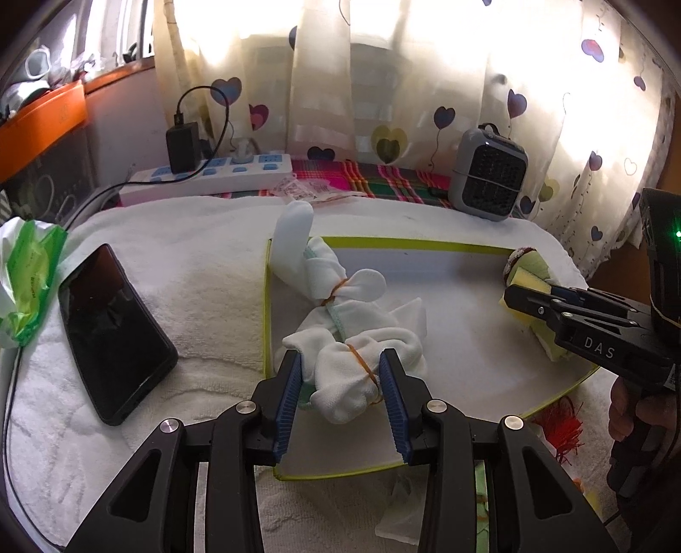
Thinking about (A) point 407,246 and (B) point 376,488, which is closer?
(B) point 376,488

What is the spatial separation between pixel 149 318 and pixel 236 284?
7.1cm

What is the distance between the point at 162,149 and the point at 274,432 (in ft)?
1.481

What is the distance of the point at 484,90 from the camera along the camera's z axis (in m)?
0.309

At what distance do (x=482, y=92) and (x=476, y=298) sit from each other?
15.32 inches

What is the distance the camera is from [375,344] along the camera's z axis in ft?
0.423

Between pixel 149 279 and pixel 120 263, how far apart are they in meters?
0.049

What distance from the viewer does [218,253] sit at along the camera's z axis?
206mm

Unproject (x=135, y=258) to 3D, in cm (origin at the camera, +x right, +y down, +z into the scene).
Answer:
(-18.6, -2.8, 18.5)

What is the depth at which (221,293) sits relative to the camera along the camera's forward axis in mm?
180

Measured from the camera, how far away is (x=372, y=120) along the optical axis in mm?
363

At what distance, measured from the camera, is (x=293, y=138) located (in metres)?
0.363

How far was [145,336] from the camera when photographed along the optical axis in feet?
0.436

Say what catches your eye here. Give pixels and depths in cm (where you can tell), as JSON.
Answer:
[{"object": "power strip", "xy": [213, 175], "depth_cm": 28.7}, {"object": "green-rimmed tray", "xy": [383, 245], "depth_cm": 19.8}, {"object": "black phone", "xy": [113, 328]}, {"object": "counter", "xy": [192, 264], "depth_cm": 19.3}, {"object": "green tissue pack", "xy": [30, 281]}]

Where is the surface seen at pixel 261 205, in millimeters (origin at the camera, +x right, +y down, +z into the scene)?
(-85, -91, 267)

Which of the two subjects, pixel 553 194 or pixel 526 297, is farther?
pixel 553 194

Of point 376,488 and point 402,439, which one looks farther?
point 376,488

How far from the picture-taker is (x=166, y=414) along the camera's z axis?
0.384 feet
